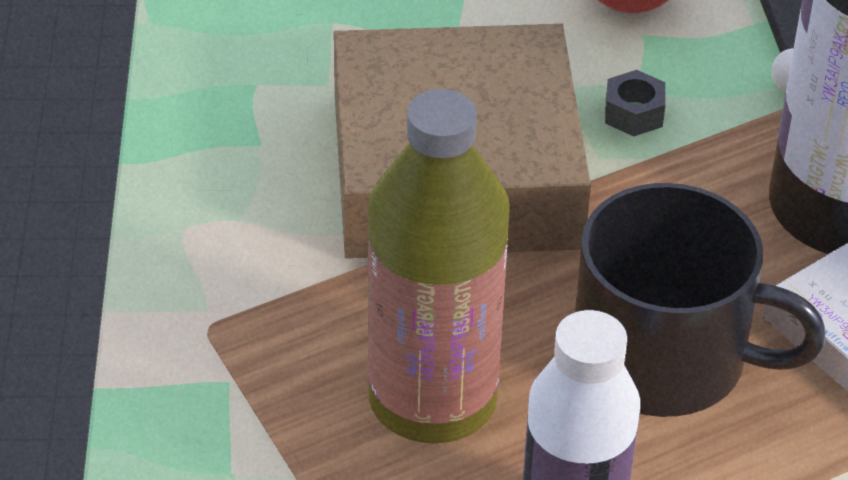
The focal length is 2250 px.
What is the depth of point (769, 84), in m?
1.27
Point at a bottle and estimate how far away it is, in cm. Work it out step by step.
Pixel: (583, 405)
Opposite edges: (530, 392), (639, 401)
Size in pixels = √((639 − 530)² + (401 − 392)²) = 109 px
Actual size ≈ 4.7 cm
Distance = focal length × actual size / size in pixels = 2250 × 4.7 / 109 = 97.0 cm
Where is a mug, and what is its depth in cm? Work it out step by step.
Pixel: (685, 269)
Opposite edges: (621, 192), (738, 378)
Size in pixels = √((738 − 621)² + (378 − 192)²) = 220 px
Actual size ≈ 10.8 cm
Distance = focal length × actual size / size in pixels = 2250 × 10.8 / 220 = 110.5 cm
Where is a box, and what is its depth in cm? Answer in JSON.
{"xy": [508, 122], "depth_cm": 117.1}
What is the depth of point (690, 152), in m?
1.23
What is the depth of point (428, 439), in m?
1.08
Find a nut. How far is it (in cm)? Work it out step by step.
Pixel: (639, 93)
Opposite edges: (605, 103), (665, 103)
Size in pixels = 665 − 605 = 60 px
Actual size ≈ 3.3 cm
Distance = focal length × actual size / size in pixels = 2250 × 3.3 / 60 = 123.8 cm
